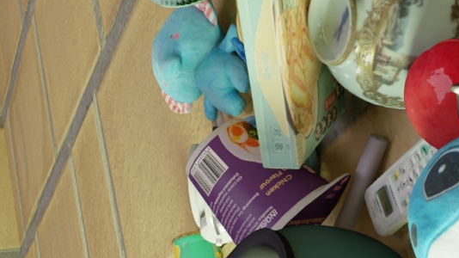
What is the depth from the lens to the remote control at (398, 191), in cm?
69.7
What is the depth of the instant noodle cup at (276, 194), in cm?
78.1
